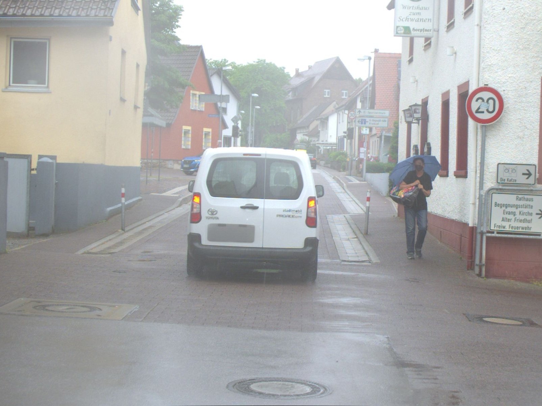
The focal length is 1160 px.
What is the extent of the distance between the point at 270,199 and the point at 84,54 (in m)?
12.1

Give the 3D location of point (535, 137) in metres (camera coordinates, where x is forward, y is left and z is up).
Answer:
(7.58, -1.73, 0.42)

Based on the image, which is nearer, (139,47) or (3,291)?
(3,291)

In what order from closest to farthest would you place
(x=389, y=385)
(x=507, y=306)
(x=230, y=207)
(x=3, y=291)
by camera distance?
(x=507, y=306), (x=389, y=385), (x=3, y=291), (x=230, y=207)

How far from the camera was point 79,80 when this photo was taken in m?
25.9

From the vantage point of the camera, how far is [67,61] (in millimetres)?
25881

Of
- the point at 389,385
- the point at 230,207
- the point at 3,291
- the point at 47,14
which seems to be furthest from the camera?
the point at 47,14

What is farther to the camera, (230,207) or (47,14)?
(47,14)

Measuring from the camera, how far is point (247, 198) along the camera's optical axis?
15.0 meters

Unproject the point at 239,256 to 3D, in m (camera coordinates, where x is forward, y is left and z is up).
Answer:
(14.95, 0.41, -0.68)

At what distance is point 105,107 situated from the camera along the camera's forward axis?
85.2ft

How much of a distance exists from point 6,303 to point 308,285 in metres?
4.62

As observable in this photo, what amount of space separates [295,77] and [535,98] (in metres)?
7.71

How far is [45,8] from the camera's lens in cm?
2563

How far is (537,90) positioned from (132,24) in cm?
2084

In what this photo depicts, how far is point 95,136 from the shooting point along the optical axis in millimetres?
26009

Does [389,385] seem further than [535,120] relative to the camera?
Yes

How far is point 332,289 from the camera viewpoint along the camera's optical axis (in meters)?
15.3

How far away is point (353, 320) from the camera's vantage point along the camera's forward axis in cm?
1241

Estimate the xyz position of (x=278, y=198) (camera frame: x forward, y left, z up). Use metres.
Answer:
(15.04, -0.11, 0.06)

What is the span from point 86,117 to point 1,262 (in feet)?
32.5

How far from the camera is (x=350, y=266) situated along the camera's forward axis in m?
18.4

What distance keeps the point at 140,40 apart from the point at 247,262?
50.3ft
